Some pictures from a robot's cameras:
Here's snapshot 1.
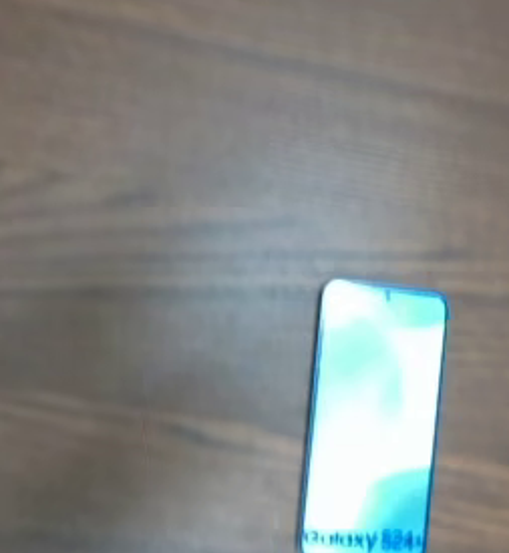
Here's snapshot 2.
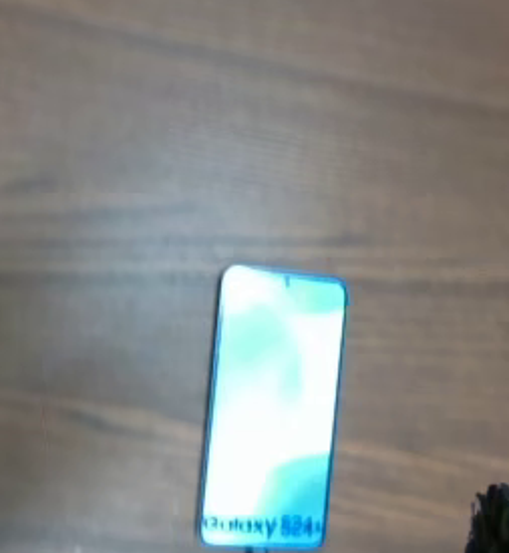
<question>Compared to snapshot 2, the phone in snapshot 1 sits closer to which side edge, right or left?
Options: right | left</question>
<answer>right</answer>
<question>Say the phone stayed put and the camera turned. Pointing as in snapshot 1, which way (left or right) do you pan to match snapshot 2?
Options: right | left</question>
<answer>right</answer>
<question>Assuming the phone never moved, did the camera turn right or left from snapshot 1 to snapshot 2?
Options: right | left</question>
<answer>right</answer>
